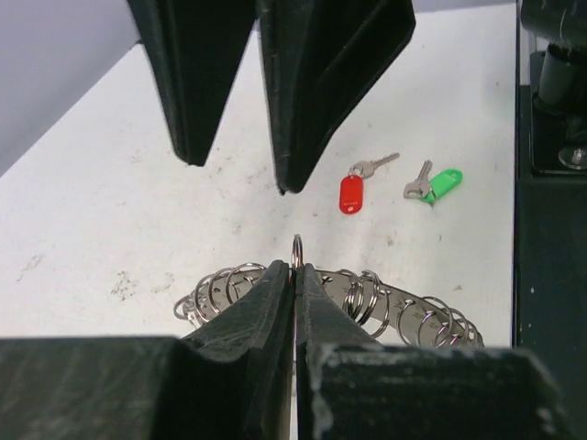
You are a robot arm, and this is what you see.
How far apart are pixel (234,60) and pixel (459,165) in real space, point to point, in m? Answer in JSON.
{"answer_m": 0.280}
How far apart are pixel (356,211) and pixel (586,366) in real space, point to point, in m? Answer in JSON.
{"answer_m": 0.212}
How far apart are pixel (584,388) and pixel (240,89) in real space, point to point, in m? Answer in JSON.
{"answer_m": 0.529}
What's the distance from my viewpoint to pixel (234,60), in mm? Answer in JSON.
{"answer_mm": 174}
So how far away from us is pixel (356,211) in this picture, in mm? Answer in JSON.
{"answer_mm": 378}
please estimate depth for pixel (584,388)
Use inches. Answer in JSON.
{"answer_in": 9.3}
